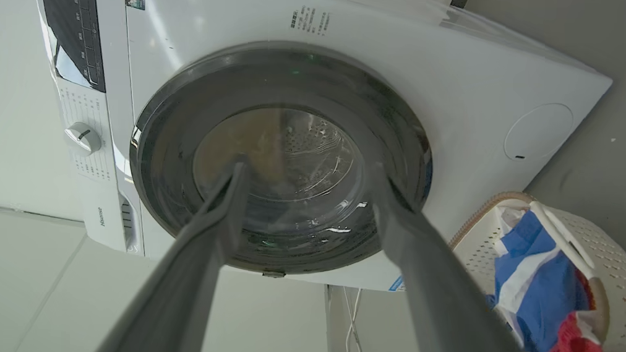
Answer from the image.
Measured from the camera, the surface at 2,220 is 134.6cm away.
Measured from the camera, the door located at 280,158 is 54.8cm away.
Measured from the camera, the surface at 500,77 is 43.2cm away.
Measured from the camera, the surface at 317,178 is 59.0cm away.
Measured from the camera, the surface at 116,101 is 43.4cm away.
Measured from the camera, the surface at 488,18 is 79.6cm away.
